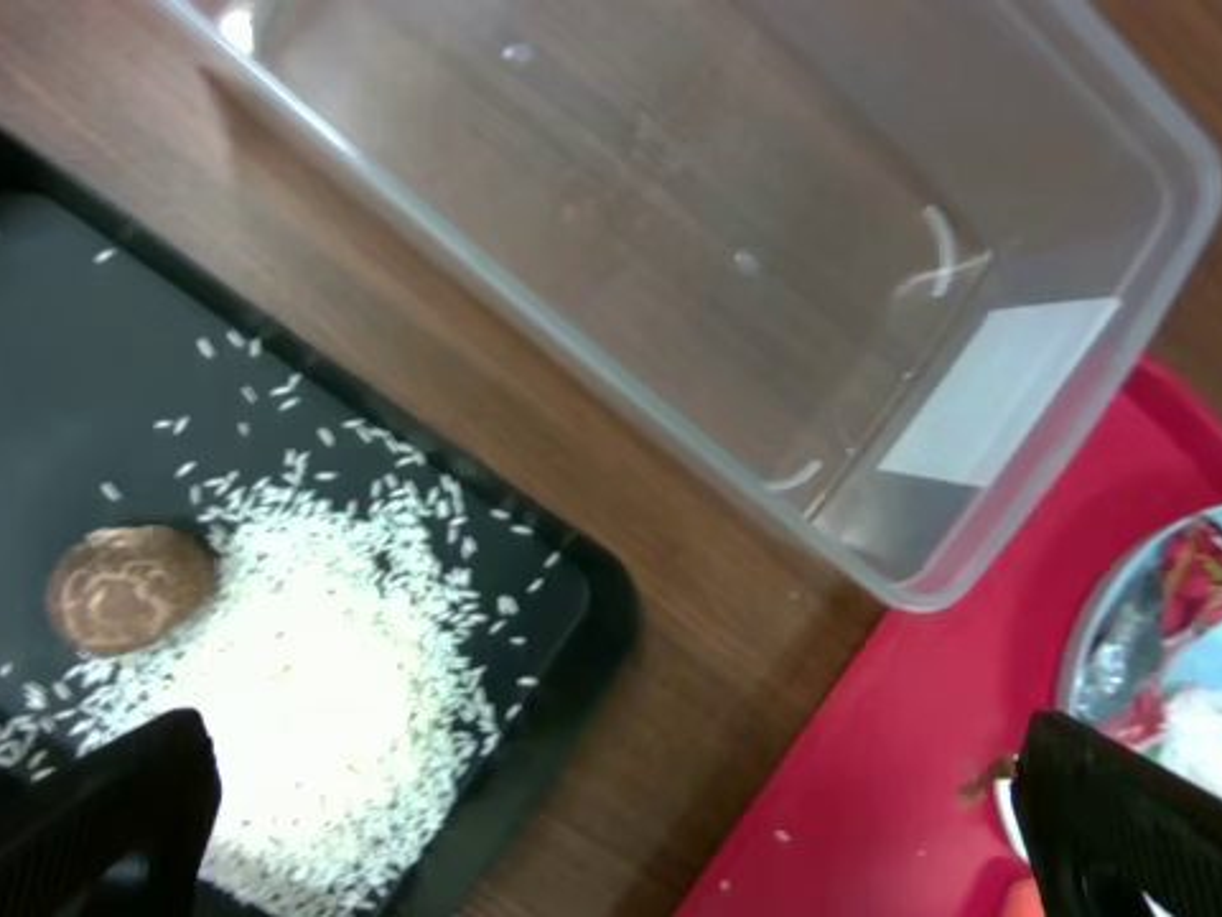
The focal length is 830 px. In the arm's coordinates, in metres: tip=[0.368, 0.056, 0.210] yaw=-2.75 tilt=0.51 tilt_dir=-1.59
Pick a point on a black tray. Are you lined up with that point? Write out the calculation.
Black tray: pixel (1, 342)
Where the gripper would land: (487, 555)
Gap right in the picture ~ -0.163 m
Gap up in the picture ~ 0.073 m
Picture right, in the arm's axes = (cos(yaw), sin(yaw)) = (cos(-2.75), sin(-2.75)) = (-0.924, -0.382)
Picture up, in the arm's axes = (-sin(yaw), cos(yaw)) = (0.382, -0.924)
Move = gap right * picture right + gap up * picture up = -0.163 * (-0.924, -0.382) + 0.073 * (0.382, -0.924) = (0.178, -0.005) m
Target = tip + move = (0.368, 0.056) + (0.178, -0.005) = (0.546, 0.051) m
Distance to move = sqrt(0.178**2 + (-0.005)**2) = 0.178 m
Lined up (within 0.02 m)? 0.178 >= 0.02, so no
